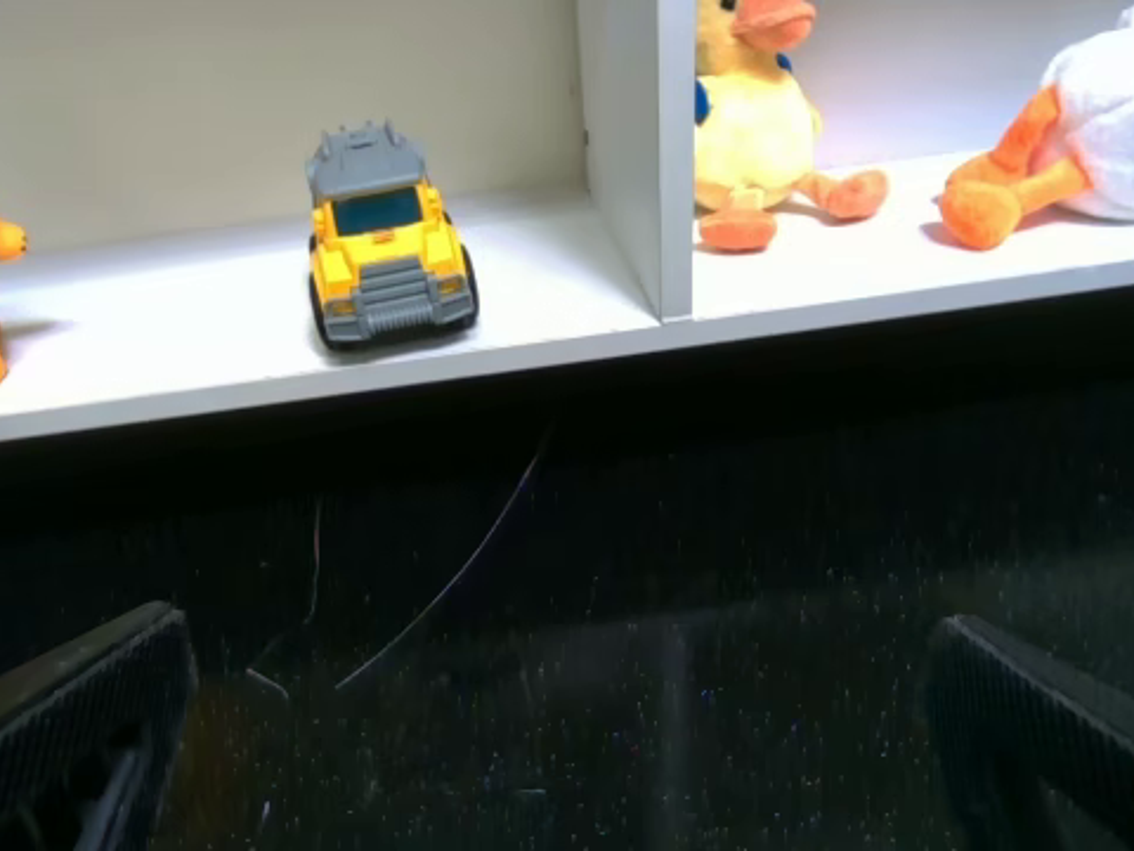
A person faces the camera. To push the yellow duck toward the yellow truck, which way should they slide it, their right or left?
A: left B: right

B

Which is horizontally closer to the image's right edge, the yellow duck or the yellow truck?
A: the yellow duck B: the yellow truck

A

